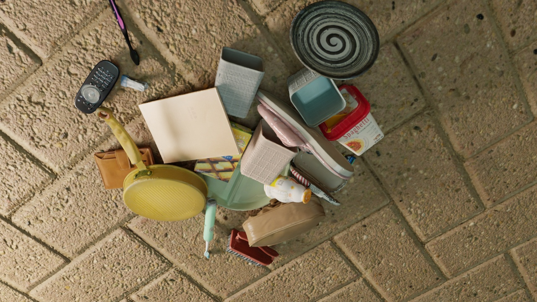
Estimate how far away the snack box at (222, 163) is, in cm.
87.6
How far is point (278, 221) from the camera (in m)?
0.923
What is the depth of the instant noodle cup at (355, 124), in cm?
85.7
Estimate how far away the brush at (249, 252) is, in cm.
104.8
